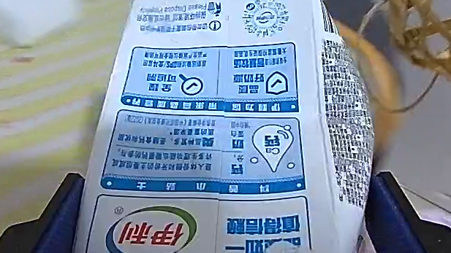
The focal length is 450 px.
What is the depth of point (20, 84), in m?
0.31
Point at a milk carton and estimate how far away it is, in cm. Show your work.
Location: (224, 146)
Edge pixels: (95, 130), (368, 172)
Size in the image = sqrt((368 - 95)^2 + (172 - 130)^2) = 276 px
True size ≈ 7.3 cm
Distance from the camera = focal length * true size / size in the image = 450 * 7.3 / 276 = 11.9 cm
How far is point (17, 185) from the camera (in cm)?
23.5
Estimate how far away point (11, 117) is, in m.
0.28
